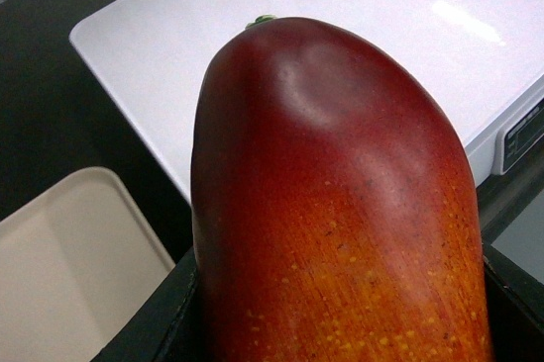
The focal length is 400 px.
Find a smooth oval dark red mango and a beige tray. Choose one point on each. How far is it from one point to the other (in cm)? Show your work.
Smooth oval dark red mango: pixel (337, 244), depth ≈ 6.3 cm
Beige tray: pixel (66, 269), depth ≈ 29.6 cm
Offset across the image ≈ 19.4 cm
Depth offset = 29.6 - 6.3 = 23.3 cm
Straight-line distance = √(offset across the image² + depth offset²) = √(19.4² + 23.3²) = 30.3 cm
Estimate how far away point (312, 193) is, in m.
0.07
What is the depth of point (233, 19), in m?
0.30
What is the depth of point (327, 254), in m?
0.06
